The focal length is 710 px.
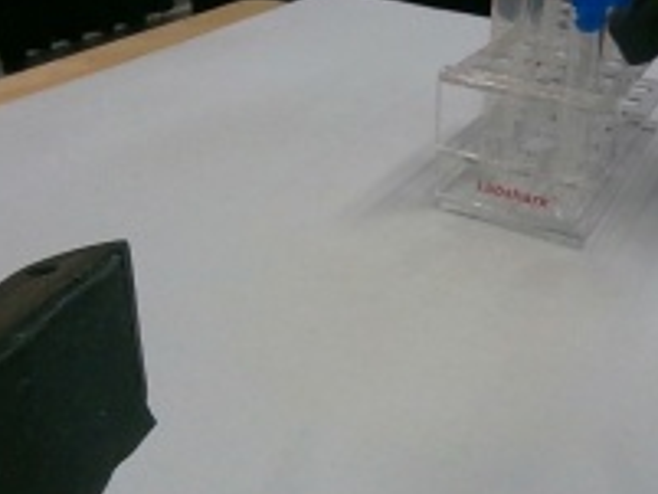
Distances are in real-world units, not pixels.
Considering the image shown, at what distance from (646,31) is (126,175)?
0.278 meters

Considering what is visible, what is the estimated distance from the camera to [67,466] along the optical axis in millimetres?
79

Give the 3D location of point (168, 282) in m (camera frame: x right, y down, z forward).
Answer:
(-0.068, 0.016, 0.320)

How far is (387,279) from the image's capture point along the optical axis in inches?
12.29

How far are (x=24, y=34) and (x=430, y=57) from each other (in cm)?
212.1

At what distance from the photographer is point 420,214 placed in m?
0.356

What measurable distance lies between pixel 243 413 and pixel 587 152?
0.185 meters

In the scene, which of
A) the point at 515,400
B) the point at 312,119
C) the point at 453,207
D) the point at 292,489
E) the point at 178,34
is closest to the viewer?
the point at 292,489

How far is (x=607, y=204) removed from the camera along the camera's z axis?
35.5 cm

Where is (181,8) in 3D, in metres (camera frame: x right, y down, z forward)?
(-0.545, -0.902, 2.770)

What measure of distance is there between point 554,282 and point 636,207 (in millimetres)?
85

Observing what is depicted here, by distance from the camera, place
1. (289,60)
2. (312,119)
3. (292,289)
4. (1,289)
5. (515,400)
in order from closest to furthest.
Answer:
(1,289) < (515,400) < (292,289) < (312,119) < (289,60)

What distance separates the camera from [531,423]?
237mm

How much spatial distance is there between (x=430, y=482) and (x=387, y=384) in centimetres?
4.5

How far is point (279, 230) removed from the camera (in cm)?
35.1

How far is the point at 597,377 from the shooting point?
253 mm

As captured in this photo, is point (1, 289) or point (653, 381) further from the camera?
point (653, 381)

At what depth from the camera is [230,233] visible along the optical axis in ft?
1.153

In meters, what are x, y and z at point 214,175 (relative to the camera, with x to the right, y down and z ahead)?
(-0.061, -0.039, 0.401)

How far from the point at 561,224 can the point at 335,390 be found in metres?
0.142

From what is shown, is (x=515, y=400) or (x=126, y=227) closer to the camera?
(x=515, y=400)

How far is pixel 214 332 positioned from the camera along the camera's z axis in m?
0.290

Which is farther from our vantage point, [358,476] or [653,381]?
[653,381]
